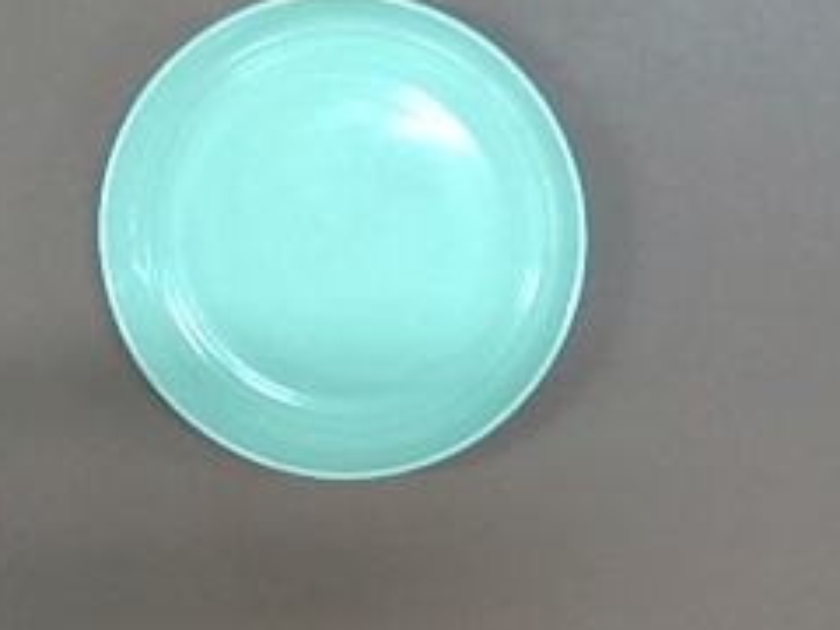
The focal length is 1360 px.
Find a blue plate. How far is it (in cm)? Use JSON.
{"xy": [337, 190], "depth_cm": 56.7}
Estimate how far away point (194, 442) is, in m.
0.592
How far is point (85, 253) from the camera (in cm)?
57.9
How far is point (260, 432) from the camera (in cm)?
57.1
